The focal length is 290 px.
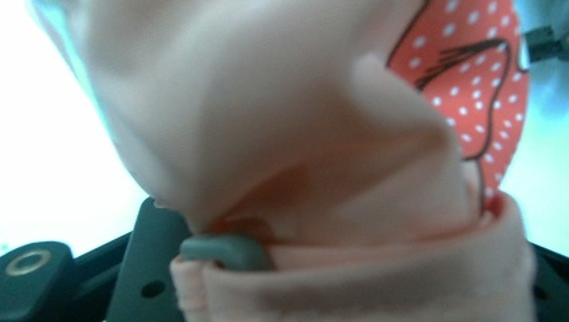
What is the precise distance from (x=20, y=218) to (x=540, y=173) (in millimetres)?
340

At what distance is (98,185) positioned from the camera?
0.178 m

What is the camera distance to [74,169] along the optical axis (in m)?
0.179

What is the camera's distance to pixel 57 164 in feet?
0.588

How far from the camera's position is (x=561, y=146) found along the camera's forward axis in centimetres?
21.1

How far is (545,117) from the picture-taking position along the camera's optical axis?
21.5cm

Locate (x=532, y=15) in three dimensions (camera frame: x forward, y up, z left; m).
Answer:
(0.217, 0.109, -0.185)

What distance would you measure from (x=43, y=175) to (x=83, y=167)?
0.93 inches

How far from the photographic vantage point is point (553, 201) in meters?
0.201

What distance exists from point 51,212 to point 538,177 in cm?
32.1

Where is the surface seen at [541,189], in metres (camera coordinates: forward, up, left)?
(0.203, -0.020, -0.180)

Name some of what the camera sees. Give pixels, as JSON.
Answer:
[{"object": "pale pink fabric", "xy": [282, 134]}]

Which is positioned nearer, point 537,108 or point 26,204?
point 26,204

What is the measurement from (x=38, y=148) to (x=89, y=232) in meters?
0.064

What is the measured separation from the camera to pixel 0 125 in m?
0.182

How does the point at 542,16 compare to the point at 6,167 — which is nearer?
the point at 6,167

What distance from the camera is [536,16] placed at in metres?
0.214
